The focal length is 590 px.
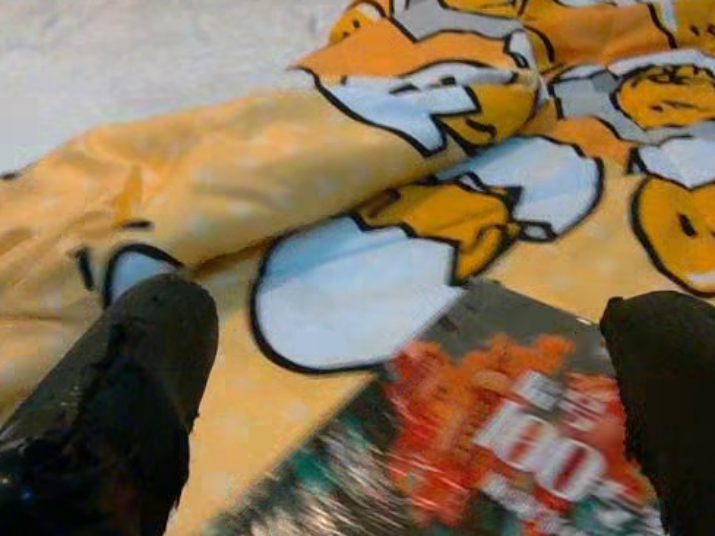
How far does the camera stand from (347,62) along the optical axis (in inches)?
20.13

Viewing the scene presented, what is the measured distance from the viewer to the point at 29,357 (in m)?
0.282

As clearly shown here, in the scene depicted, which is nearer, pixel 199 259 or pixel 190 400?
pixel 190 400

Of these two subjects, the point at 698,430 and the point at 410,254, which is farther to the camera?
the point at 410,254

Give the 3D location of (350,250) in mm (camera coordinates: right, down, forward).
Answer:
(-4, -10, 335)

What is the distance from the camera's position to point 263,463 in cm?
24.1

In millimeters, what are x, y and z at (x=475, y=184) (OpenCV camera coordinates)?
(74, -52, 371)

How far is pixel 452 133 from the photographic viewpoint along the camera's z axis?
36.7 cm

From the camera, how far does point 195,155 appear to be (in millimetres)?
324

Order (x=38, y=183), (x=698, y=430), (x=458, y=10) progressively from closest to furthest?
(x=698, y=430), (x=38, y=183), (x=458, y=10)

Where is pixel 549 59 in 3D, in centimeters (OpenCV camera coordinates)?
(17.8, -19.4, 54.3)

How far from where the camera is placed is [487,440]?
22.9 centimetres

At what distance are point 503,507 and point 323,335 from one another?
0.385 feet

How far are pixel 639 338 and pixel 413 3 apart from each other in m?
0.543

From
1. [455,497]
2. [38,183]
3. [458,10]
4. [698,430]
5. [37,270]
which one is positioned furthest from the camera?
[458,10]

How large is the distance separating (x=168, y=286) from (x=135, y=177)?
0.876ft

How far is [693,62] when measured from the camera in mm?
520

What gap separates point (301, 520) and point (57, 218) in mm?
210

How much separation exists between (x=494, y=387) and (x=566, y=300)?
0.071m

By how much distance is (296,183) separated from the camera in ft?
1.047

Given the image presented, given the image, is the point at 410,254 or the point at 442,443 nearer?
the point at 442,443

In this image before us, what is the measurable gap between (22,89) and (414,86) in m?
0.459

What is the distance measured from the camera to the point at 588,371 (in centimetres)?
24.1
